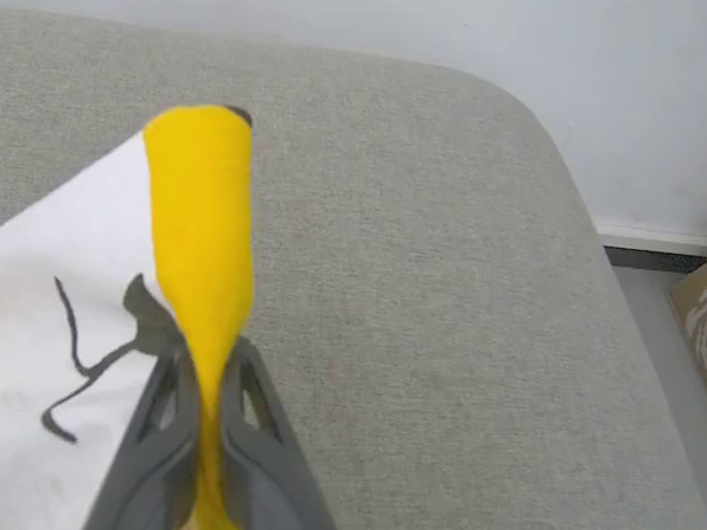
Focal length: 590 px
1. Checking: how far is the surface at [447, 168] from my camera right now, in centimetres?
I'd estimate 37.6 cm.
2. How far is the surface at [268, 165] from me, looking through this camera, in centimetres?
The camera is 31.9 cm from the surface at [268, 165].
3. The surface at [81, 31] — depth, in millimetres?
Approximately 337 mm.
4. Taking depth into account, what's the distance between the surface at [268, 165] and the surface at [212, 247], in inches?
Roughly 9.0 in in a straight line.
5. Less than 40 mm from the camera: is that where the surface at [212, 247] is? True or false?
False
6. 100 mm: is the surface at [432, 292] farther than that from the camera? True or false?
True
